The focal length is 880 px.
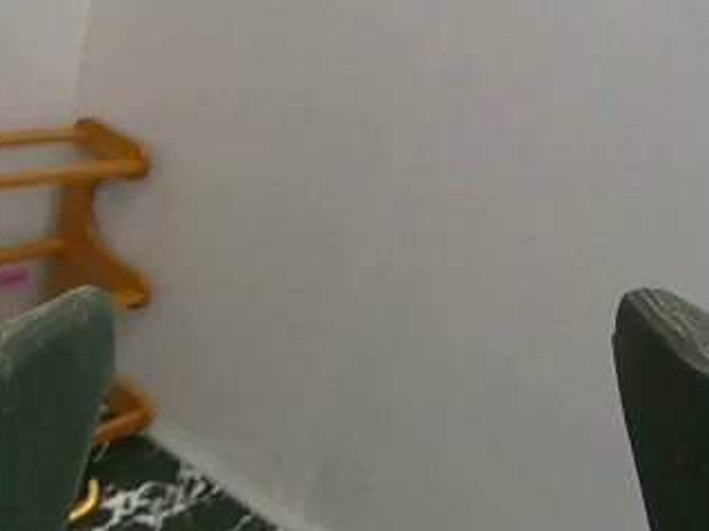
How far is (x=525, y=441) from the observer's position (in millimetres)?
781

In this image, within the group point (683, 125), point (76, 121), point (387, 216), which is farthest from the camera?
point (76, 121)

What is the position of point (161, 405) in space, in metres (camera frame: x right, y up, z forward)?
(-0.211, -0.152, 0.988)

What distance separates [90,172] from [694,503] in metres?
0.819

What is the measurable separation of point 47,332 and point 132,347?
0.898 meters

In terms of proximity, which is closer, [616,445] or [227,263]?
[616,445]

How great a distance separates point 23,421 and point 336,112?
707 millimetres

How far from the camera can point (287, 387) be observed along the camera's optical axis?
900 mm

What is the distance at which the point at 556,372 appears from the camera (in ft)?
2.469

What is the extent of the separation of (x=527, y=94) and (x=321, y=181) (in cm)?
22.0

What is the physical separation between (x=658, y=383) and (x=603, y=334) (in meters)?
0.620

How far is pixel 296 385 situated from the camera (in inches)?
35.21

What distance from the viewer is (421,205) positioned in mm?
782

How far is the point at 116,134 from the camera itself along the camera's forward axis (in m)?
0.931

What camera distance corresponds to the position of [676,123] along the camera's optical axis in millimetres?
655

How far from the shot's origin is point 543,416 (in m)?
0.767

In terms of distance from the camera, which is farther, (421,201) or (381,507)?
(381,507)

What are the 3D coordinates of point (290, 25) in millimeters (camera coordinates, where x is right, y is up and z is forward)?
(-60, 223, 805)

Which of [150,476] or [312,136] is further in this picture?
[150,476]

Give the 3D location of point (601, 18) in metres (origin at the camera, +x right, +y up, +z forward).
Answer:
(0.194, 0.194, 0.665)

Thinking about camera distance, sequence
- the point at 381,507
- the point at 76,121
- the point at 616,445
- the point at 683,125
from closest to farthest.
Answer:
1. the point at 683,125
2. the point at 616,445
3. the point at 381,507
4. the point at 76,121

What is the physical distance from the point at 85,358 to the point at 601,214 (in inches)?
24.28

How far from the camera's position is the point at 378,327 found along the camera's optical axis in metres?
0.833
